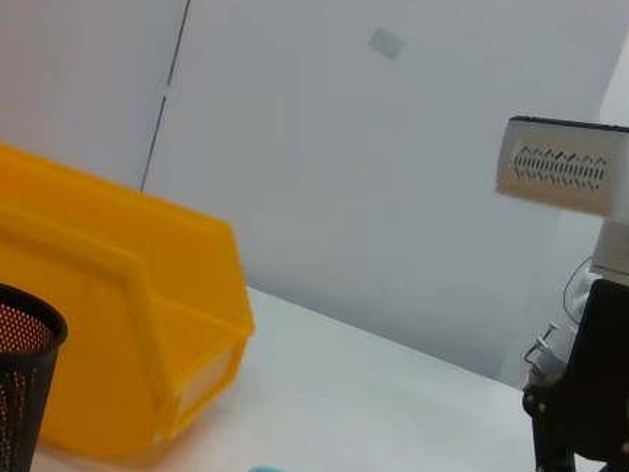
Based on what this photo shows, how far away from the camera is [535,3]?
0.809 meters

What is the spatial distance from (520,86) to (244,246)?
304 mm

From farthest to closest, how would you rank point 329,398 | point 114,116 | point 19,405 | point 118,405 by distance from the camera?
point 114,116 → point 329,398 → point 118,405 → point 19,405

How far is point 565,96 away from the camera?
81.9 cm

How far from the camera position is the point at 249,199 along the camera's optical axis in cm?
88.5

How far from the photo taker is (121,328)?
0.433 meters

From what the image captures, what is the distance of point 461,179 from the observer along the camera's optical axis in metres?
0.847

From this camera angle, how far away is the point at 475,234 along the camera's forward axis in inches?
33.57

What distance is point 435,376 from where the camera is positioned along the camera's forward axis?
2.511 ft

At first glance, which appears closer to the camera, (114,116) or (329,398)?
(329,398)

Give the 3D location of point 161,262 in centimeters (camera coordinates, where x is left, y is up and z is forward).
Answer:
(9.7, -1.7, 55.6)

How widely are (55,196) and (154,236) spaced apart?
0.236ft

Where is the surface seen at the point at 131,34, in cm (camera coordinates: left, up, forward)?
(16.0, 17.7, 77.3)

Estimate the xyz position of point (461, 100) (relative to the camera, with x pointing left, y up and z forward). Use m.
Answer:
(-0.135, 0.125, 0.835)

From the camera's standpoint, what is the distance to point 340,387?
678 mm

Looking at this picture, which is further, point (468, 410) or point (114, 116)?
point (114, 116)

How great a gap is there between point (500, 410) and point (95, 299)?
41.0 centimetres

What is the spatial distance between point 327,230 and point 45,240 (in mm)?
469

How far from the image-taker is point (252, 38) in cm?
85.6

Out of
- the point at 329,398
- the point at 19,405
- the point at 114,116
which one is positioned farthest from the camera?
the point at 114,116

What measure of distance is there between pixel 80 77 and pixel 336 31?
0.831ft

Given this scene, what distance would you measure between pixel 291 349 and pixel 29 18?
1.062 feet

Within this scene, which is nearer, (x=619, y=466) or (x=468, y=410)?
(x=619, y=466)
